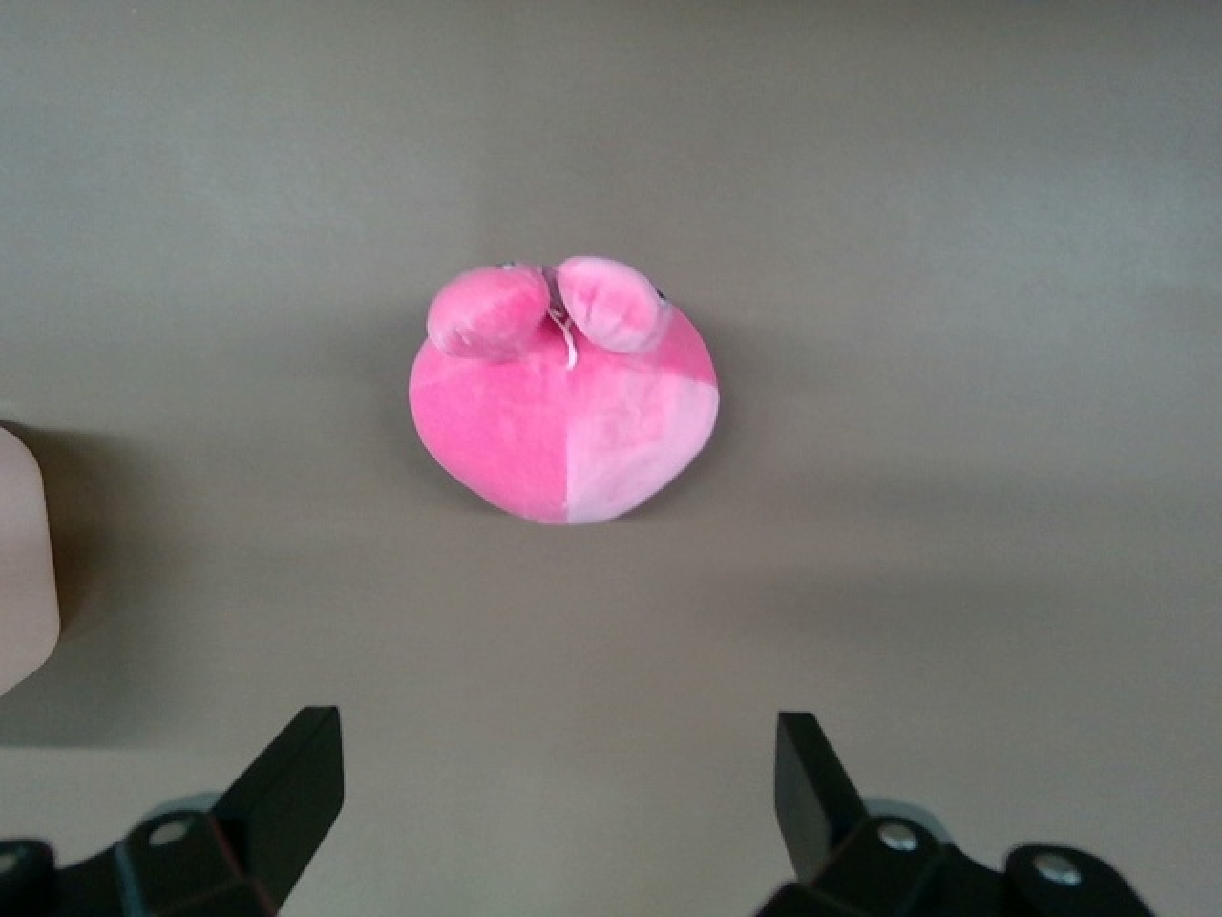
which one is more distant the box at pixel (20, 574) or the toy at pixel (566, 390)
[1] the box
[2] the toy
1
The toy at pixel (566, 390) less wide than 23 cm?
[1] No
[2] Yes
2
